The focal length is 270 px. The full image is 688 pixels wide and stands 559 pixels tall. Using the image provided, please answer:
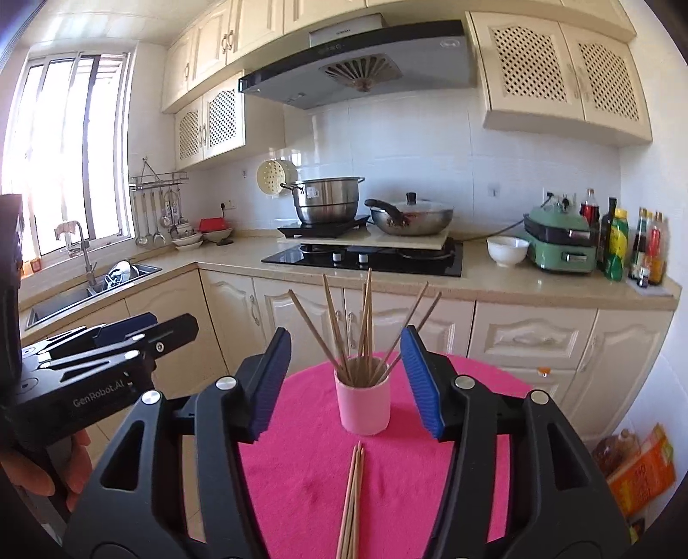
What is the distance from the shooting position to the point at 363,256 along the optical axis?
0.860 meters

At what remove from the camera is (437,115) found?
99.8 cm

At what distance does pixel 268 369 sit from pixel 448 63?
1.030 meters

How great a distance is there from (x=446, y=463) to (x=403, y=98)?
1.301 m

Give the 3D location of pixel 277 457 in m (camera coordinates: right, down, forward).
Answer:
(-0.099, 0.277, 0.297)

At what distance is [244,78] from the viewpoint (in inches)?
31.75

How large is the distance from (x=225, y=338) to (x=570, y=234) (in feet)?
4.895

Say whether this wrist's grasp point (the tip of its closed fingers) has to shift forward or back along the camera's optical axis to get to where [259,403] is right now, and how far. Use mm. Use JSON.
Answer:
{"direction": "back", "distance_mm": 59}

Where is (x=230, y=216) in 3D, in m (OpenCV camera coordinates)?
(-0.815, -0.342, 1.724)

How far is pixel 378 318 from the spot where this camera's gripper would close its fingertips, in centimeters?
67.2

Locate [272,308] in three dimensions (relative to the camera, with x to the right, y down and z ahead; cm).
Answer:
(-28.1, 16.7, 97.7)

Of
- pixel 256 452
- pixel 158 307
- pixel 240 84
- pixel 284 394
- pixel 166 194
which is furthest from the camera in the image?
pixel 166 194

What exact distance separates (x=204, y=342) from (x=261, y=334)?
1.295 ft

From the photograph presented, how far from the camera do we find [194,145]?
129.0 centimetres

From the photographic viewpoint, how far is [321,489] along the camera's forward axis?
246 mm

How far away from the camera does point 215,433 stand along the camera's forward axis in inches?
2.03

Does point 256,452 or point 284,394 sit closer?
point 256,452

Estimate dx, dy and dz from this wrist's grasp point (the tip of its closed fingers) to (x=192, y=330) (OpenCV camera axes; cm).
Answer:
(-9.4, 0.4, 0.9)

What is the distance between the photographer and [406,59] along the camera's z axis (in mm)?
697

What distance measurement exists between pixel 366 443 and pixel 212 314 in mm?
1127

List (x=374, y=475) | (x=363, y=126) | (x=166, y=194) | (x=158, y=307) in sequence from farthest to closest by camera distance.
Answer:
(x=166, y=194), (x=363, y=126), (x=158, y=307), (x=374, y=475)

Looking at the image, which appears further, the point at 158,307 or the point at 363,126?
the point at 363,126

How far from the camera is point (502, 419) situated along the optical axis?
62mm

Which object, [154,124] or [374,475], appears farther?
[154,124]

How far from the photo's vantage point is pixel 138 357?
0.081 metres

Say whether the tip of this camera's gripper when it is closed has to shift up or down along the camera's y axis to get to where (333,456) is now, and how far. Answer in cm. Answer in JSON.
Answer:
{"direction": "down", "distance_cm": 23.4}

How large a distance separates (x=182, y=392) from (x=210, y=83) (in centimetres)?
163.2
